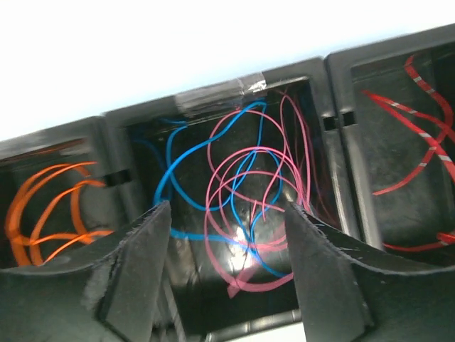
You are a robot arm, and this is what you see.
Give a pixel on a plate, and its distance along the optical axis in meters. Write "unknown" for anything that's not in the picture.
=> unknown
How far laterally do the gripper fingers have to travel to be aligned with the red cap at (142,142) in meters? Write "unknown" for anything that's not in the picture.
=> unknown
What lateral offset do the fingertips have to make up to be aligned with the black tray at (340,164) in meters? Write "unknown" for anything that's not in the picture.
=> 0.061 meters right
